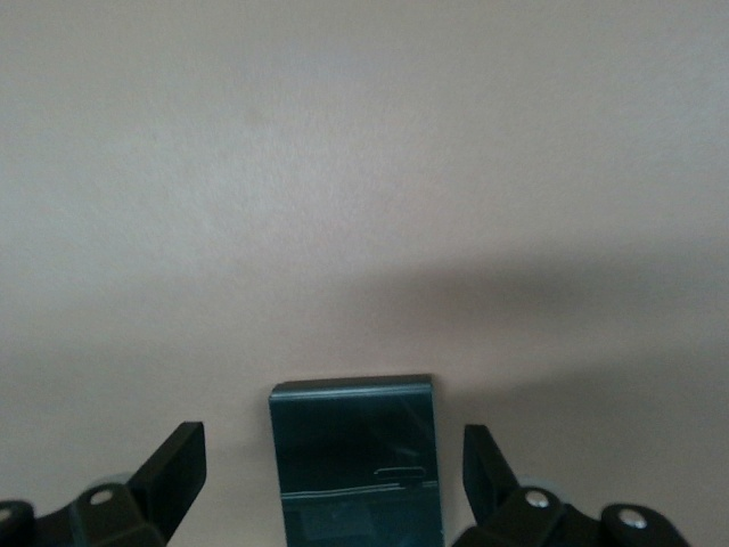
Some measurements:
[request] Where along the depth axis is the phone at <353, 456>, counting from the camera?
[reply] 19.1 centimetres.
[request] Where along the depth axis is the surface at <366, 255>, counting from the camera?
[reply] 19.8 centimetres.
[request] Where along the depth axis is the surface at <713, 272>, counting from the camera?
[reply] 18.5 centimetres.
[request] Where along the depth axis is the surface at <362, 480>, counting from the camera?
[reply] 19.1 centimetres.
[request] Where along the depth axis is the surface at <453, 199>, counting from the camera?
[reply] 19.2 centimetres.
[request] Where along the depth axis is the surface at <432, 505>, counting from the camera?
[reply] 19.0 centimetres.
